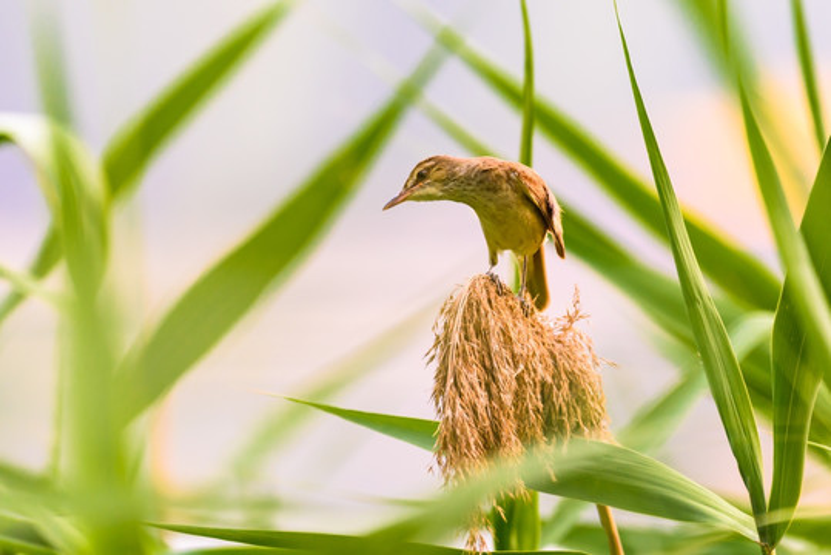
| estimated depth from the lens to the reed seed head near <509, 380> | 84.8 centimeters |
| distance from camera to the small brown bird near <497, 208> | 95.6 centimeters |
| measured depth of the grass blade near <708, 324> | 86.9 centimeters |
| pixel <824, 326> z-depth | 81.7 centimeters |
